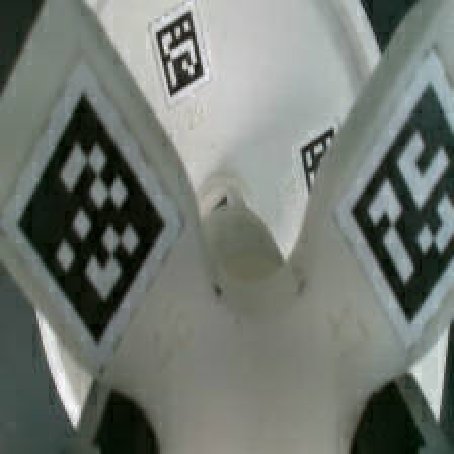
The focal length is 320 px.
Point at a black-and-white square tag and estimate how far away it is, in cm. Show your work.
Pixel: (177, 39)
Endpoints: (156, 59), (203, 47)
Size in pixels = √((203 - 156)² + (59 - 47)²) = 49 px
Actual size ≈ 2.7 cm
Distance = focal length × actual size / size in pixels = 320 × 2.7 / 49 = 17.6 cm
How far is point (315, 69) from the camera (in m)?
0.196
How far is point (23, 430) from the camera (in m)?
0.194
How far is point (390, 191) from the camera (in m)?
0.061
